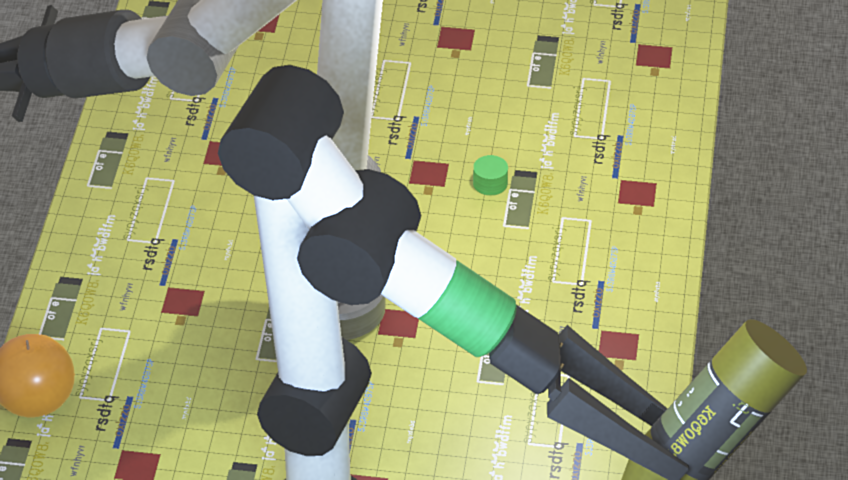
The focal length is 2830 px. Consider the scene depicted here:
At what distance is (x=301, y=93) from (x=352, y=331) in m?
0.522

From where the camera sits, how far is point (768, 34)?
160.76 inches

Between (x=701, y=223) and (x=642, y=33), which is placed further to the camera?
(x=642, y=33)

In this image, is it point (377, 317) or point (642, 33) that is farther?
point (642, 33)

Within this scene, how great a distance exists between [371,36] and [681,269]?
45.9 centimetres

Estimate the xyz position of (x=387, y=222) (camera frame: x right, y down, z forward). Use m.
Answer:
(-0.027, -0.013, 2.082)

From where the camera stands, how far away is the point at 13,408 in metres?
2.485

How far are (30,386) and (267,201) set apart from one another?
0.443 m

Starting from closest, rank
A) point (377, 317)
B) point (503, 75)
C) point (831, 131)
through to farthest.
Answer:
point (377, 317), point (503, 75), point (831, 131)

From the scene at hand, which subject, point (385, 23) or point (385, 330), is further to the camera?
point (385, 23)

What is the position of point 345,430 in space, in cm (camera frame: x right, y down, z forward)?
(-6.4, 15.6, 231.4)

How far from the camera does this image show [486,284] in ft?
6.949

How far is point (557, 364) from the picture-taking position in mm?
2118

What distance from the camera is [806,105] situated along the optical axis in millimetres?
3974

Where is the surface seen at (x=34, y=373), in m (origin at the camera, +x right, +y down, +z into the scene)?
(-0.341, 0.117, 2.470)

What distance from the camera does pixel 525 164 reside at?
2.750m

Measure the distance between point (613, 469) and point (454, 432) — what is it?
14.5 cm

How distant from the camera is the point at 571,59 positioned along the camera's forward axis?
286.0 centimetres

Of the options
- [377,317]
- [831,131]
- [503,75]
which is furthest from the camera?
[831,131]

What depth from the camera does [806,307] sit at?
3694 mm

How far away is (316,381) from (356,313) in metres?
0.314

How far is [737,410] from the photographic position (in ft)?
6.975

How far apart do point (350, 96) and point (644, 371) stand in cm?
39.3
